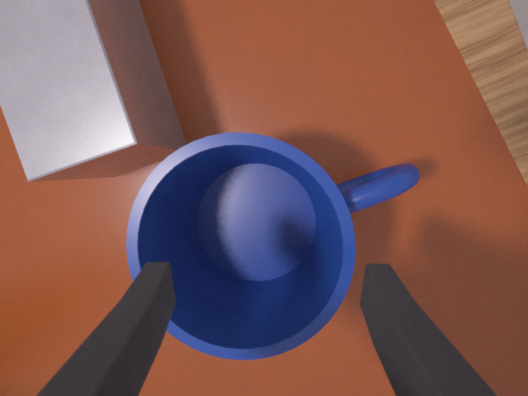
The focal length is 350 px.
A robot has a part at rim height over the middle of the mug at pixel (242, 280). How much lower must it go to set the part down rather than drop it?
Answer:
6.8 centimeters
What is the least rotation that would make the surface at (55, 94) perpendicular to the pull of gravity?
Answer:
0°
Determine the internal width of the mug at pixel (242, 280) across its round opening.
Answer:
8.4 centimeters
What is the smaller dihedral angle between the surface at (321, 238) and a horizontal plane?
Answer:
80°
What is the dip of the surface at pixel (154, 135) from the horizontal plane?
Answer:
90°
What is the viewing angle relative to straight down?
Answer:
7°
